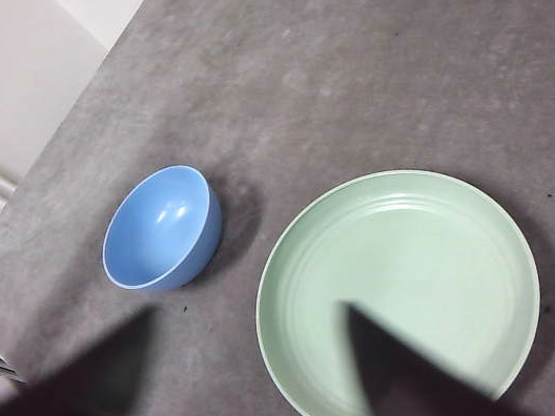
Give the along-axis distance from the fingertip plane to the plate at column 418, row 268. Use metres.

0.209 meters.

Looking at the image, is the plate at column 418, row 268 situated on the gripper's left or right?

Right.

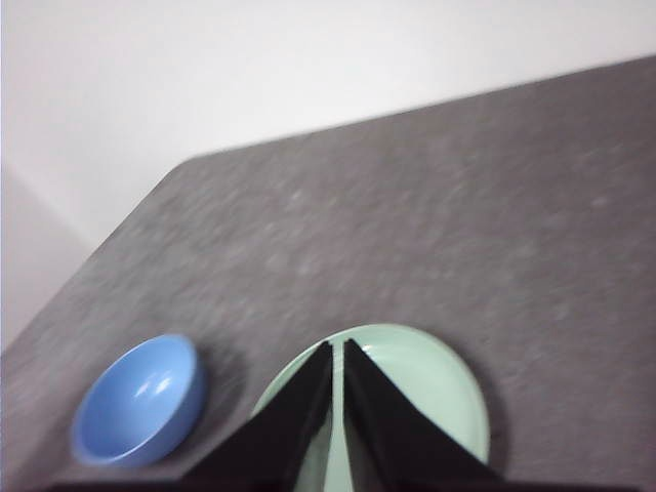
Give the along-axis distance from the fingertip plane to the plate at column 429, row 384. Use metres.

0.204 meters.

Looking at the image, is the plate at column 429, row 384 situated on the gripper's left or right?

Right.

